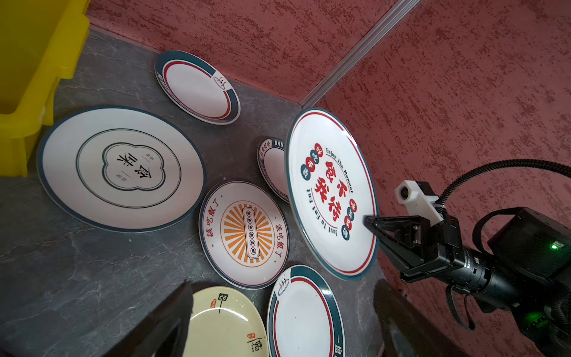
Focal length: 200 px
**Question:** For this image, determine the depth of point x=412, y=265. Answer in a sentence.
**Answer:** Looking through the camera, point x=412, y=265 is about 26.3 centimetres away.

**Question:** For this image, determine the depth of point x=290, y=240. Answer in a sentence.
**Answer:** Looking through the camera, point x=290, y=240 is about 42.5 centimetres away.

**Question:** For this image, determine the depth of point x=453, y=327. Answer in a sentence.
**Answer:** Looking through the camera, point x=453, y=327 is about 58.5 centimetres away.

